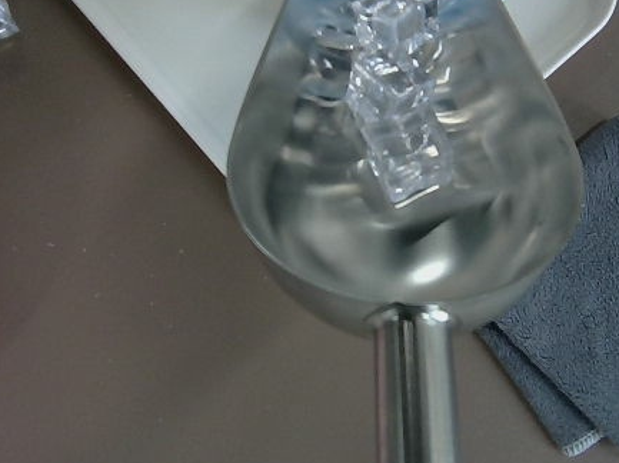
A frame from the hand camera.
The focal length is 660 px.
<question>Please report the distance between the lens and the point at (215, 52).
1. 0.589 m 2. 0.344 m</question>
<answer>2. 0.344 m</answer>
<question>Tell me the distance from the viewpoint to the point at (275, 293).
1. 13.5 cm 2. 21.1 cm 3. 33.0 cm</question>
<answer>3. 33.0 cm</answer>
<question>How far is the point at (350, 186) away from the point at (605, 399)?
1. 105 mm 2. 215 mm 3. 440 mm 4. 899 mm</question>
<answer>2. 215 mm</answer>
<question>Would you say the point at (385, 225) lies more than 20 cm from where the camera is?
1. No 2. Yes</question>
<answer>1. No</answer>
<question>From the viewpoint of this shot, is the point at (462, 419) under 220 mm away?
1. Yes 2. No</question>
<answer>2. No</answer>
